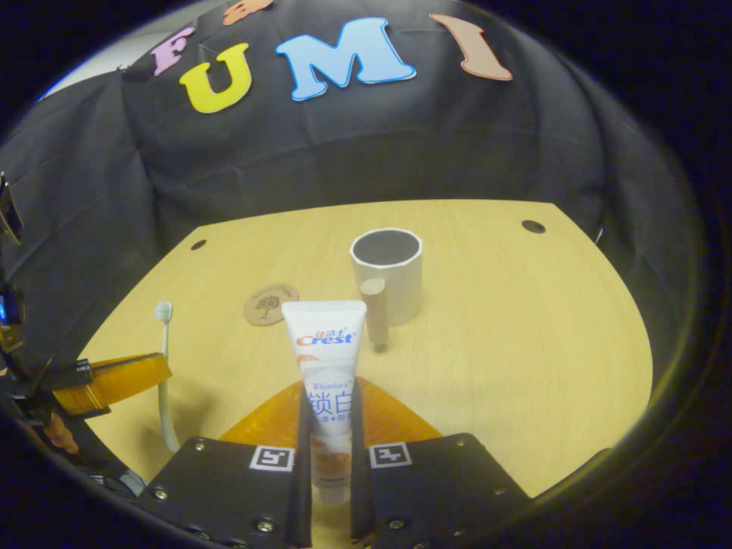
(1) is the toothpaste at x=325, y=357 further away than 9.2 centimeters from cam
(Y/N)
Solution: Y
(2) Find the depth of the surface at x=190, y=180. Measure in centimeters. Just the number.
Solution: 66.3
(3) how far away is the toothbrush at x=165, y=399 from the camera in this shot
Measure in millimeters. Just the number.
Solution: 136
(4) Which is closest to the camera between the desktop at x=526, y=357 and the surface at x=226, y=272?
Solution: desktop at x=526, y=357
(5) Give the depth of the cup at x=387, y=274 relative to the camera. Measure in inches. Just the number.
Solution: 9.2
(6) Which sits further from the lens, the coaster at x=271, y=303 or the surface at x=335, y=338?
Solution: coaster at x=271, y=303
